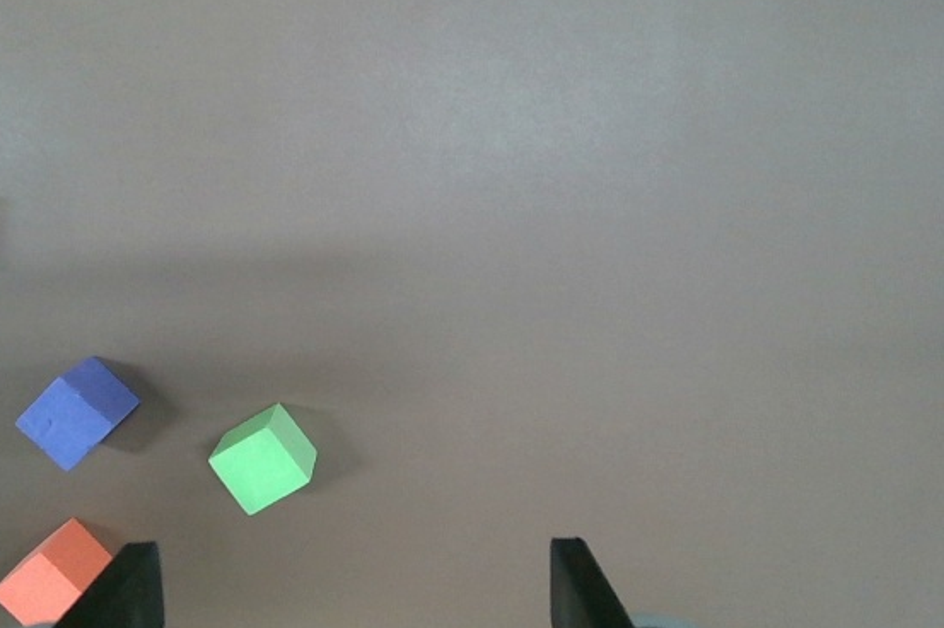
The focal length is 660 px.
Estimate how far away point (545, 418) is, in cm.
59.0
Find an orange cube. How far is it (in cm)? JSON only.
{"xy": [53, 570], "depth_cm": 54.8}
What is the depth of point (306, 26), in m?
0.523
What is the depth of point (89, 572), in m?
0.575
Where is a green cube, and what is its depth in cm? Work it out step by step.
Pixel: (262, 456)
Opposite edges: (223, 484), (305, 435)
Apparent size = √((305 − 223)² + (484 − 435)²) = 96 px
True size ≈ 7.9 cm
Distance from the camera = focal length × true size ÷ apparent size = 660 × 7.9 ÷ 96 = 54.3 cm
